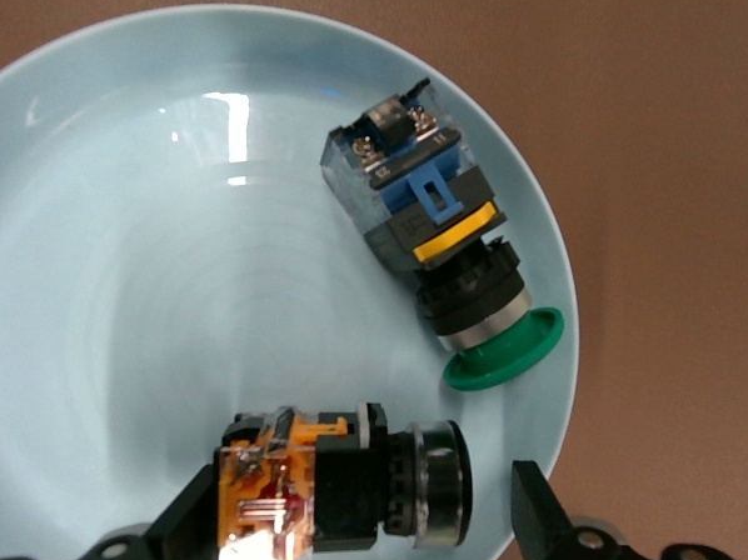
side offset from the fingertips to the green cap (centimetres): 3.7 to the right
fingertip-to-light blue plate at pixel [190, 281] distance (centimetres): 8.6
